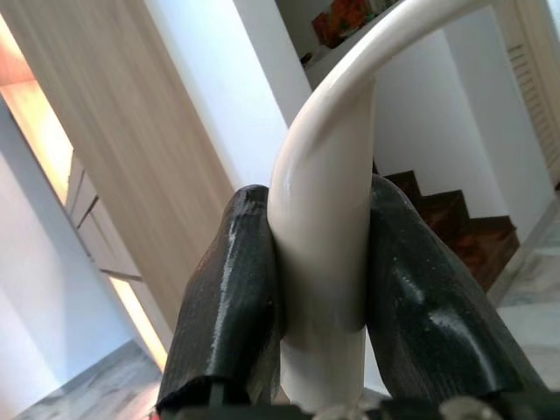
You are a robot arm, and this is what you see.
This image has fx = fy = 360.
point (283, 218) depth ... 0.068 meters
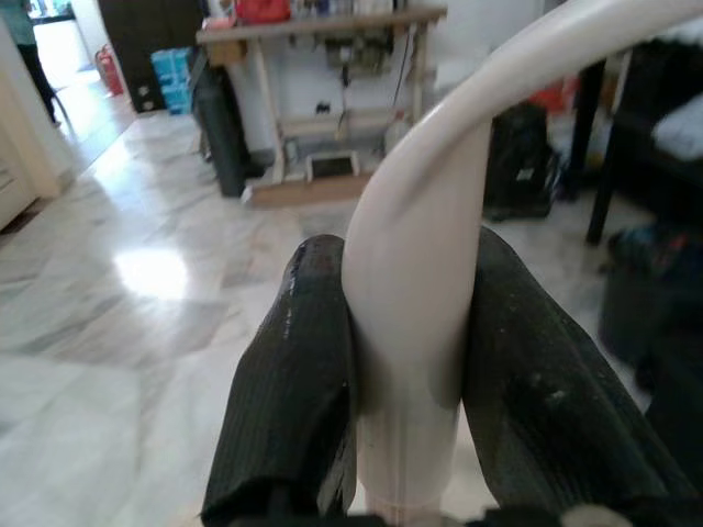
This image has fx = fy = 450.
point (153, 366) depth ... 1.205 meters
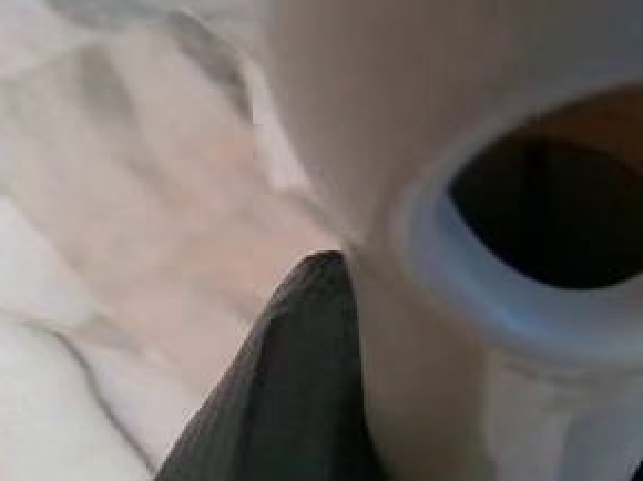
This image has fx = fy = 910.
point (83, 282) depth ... 1.005 meters
